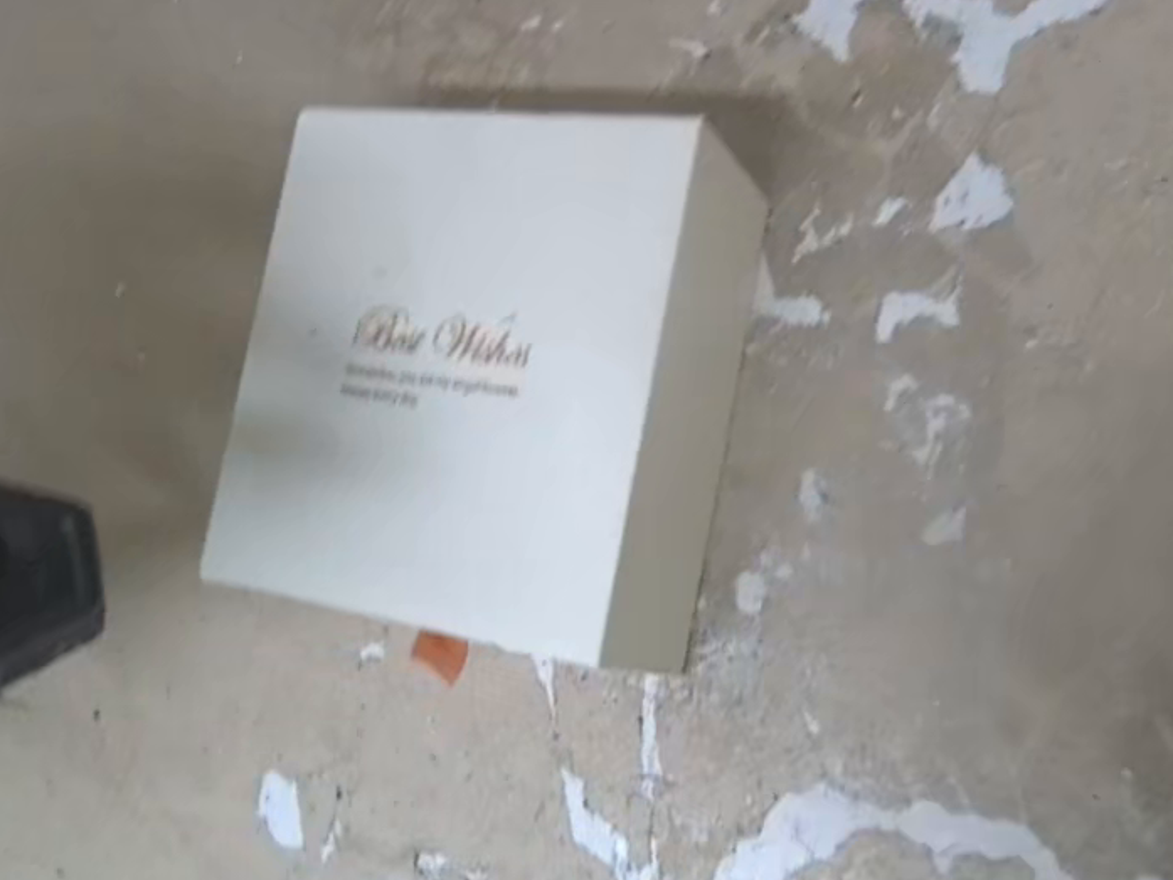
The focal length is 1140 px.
1. To grasp the box at (495, 345), what opening width is needed (cm)? Answer in JSON.
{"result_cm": 9.7}
2. So how far away from us is the box at (495, 345) in this picture (cm)? Answer in JSON.
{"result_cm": 20.6}
